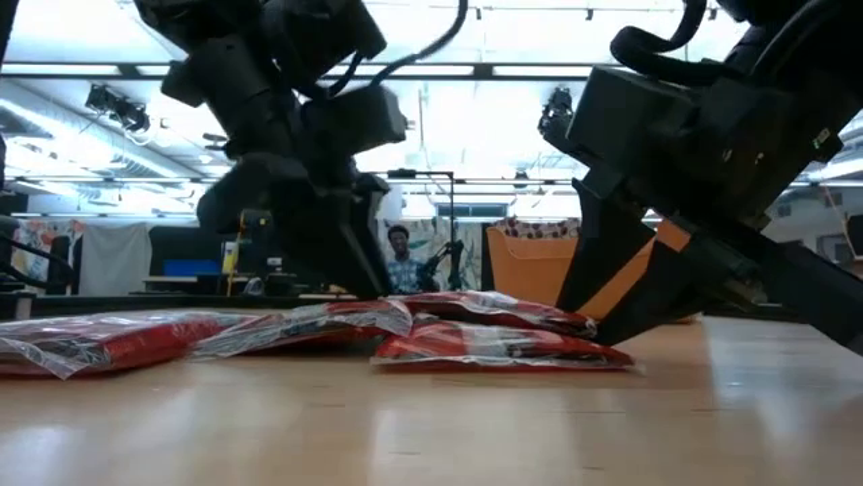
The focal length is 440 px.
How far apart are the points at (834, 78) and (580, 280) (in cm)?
13.7
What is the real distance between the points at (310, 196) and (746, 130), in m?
0.210
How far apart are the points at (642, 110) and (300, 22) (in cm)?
22.6
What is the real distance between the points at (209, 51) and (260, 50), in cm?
3.3
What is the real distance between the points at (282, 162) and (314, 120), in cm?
7.4
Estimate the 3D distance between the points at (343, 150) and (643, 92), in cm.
20.0
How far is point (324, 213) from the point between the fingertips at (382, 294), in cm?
7.1
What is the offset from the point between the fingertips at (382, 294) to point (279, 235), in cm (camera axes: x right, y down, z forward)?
-5.7, -4.1, -4.0
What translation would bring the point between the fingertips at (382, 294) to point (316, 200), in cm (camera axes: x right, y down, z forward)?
-3.4, -6.1, -4.7
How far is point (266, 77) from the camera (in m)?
0.296
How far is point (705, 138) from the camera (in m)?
0.143
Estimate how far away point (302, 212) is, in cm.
26.1
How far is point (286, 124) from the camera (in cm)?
28.9
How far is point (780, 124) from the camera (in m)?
0.177
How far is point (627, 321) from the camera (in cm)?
21.9
